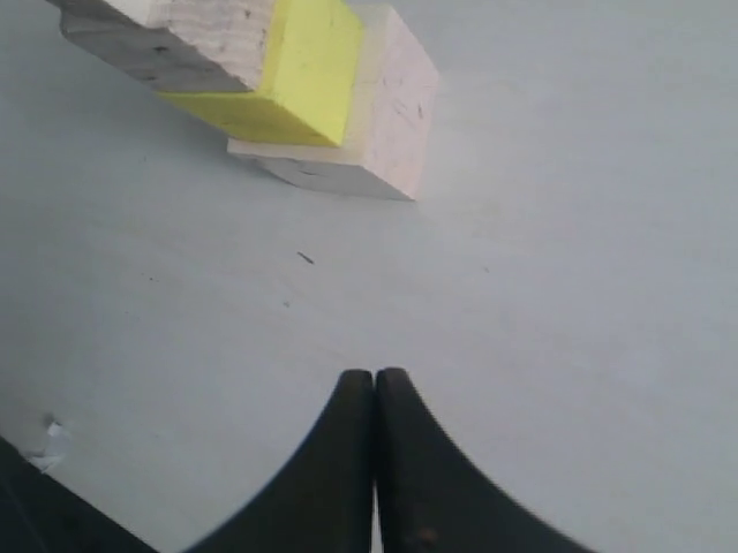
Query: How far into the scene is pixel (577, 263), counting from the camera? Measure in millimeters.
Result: 293
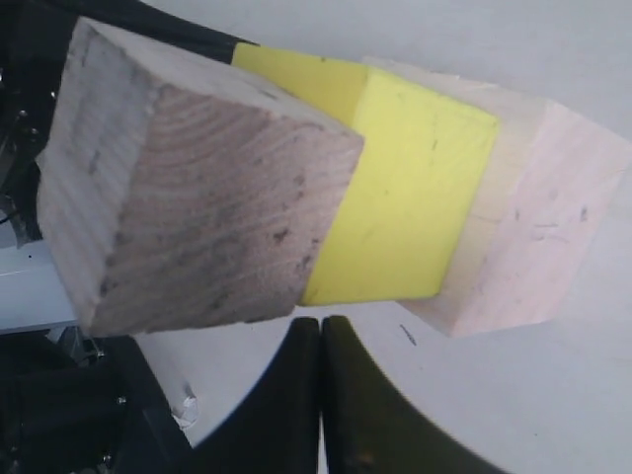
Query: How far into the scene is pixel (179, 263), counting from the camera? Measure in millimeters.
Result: 95
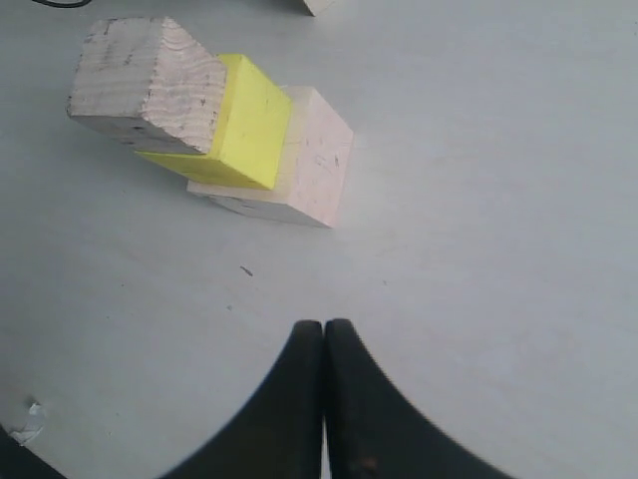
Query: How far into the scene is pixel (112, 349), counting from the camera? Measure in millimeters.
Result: 436
